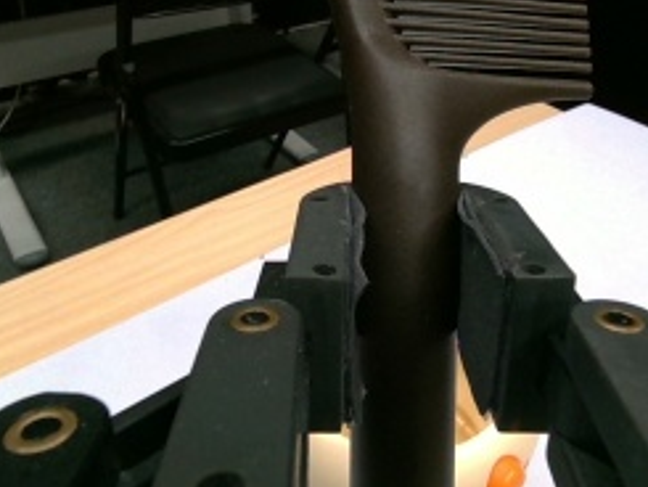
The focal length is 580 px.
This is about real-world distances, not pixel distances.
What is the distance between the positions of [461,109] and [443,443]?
0.059 m

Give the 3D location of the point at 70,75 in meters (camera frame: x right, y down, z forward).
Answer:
(-0.794, -0.529, 1.852)

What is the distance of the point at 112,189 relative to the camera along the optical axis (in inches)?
60.31

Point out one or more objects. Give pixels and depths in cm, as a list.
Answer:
- comb [405,181]: 9.8 cm

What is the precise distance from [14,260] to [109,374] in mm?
1140

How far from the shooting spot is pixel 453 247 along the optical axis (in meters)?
0.101

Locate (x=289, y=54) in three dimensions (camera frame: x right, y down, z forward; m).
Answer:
(-0.070, -0.397, 1.206)

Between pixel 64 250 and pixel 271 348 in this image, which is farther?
pixel 64 250

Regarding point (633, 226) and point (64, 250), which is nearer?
point (633, 226)

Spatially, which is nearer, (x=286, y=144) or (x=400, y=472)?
(x=400, y=472)

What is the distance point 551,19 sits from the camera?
0.105m

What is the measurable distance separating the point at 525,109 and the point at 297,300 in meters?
0.560

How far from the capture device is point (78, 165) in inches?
63.64

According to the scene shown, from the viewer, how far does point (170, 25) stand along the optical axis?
4.548 ft

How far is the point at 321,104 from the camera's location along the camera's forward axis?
1080mm

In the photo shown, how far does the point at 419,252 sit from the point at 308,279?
0.029m

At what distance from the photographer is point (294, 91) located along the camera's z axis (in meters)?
1.075

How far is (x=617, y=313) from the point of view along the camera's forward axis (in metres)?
0.071
